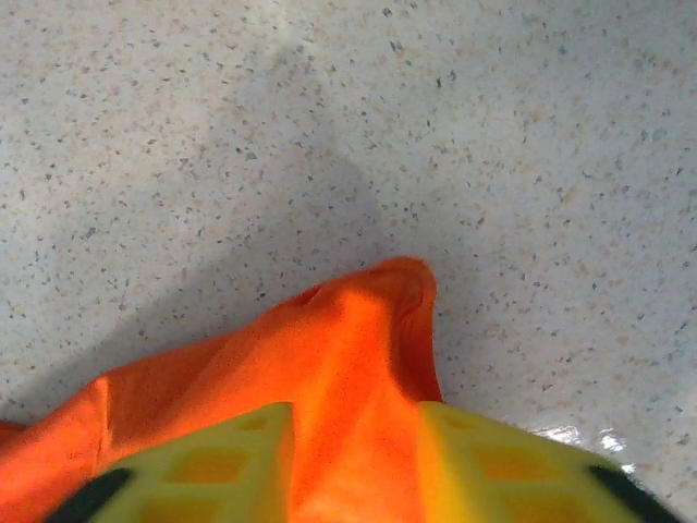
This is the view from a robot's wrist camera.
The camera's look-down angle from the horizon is 78 deg.
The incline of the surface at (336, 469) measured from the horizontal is 17 deg.
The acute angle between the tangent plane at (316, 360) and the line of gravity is 81 deg.
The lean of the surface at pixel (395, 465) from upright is 62 deg.
